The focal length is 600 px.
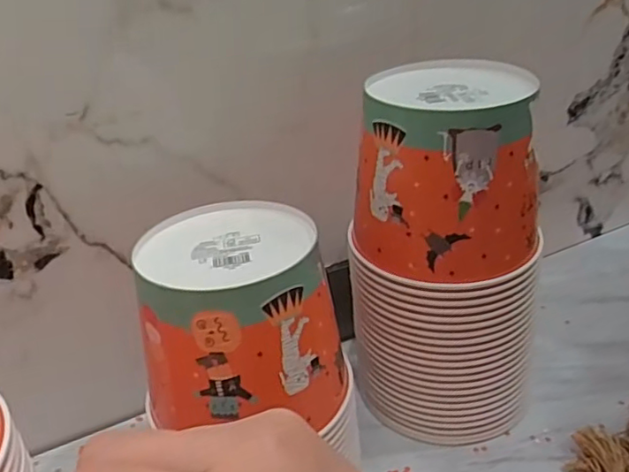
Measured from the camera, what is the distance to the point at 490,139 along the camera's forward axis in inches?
16.46

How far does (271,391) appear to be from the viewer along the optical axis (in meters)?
0.40

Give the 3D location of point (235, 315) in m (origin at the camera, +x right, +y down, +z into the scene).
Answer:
(-0.050, 0.051, 0.381)

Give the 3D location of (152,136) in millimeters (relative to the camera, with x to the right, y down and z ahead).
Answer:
(-136, -83, 506)

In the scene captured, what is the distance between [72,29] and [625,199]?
74.5cm

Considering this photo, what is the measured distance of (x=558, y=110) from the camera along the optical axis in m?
0.73

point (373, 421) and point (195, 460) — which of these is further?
point (373, 421)

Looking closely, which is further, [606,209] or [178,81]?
[606,209]

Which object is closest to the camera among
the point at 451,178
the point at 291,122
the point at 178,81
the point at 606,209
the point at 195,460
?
the point at 195,460

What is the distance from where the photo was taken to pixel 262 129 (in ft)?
1.80

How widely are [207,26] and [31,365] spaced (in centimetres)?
33.4

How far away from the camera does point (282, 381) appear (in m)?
0.41

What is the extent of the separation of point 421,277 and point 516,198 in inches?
3.60

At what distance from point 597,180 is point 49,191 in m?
0.67

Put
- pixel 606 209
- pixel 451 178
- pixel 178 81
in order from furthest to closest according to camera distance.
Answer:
pixel 606 209, pixel 178 81, pixel 451 178

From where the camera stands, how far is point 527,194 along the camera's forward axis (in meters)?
0.45

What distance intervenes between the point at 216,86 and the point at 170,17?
0.216 ft

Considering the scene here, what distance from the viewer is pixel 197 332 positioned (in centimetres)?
38.4

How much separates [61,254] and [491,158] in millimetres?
357

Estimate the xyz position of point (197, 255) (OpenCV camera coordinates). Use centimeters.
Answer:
(-8.4, 1.4, 43.1)

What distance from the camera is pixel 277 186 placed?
569 millimetres

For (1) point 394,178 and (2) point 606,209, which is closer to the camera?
(1) point 394,178

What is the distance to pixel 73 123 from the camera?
1.569ft
